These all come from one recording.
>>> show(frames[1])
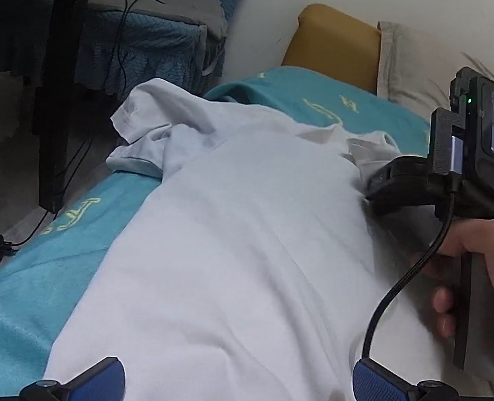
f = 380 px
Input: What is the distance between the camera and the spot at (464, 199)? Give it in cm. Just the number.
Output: 19.9
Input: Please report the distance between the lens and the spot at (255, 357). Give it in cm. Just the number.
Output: 18.1
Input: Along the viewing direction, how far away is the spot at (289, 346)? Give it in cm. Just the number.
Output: 19.2
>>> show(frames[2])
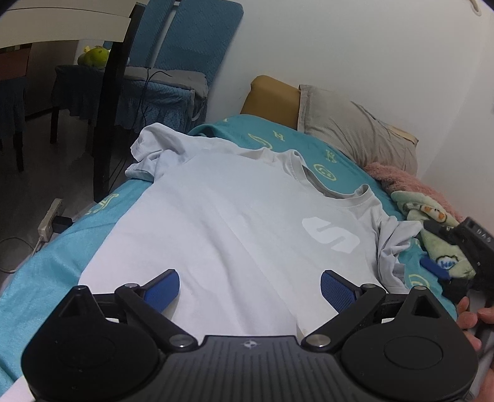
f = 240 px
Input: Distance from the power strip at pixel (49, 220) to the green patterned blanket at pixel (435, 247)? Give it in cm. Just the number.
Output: 115.7
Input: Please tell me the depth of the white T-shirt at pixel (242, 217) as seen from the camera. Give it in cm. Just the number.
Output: 27.1
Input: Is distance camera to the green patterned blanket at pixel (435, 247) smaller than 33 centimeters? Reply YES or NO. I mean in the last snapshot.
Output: NO
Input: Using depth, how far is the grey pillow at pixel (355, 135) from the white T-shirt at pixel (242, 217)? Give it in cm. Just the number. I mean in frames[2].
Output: 85.6
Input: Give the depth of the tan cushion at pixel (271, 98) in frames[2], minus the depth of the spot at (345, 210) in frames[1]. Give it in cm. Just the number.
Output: 69.4
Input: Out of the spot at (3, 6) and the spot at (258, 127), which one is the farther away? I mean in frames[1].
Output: spot at (3, 6)
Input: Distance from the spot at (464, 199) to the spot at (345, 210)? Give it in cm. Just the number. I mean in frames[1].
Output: 11.2
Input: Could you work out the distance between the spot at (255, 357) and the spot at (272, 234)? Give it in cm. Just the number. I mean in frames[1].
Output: 9.1
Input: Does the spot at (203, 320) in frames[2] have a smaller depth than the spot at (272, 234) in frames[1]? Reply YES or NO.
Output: YES
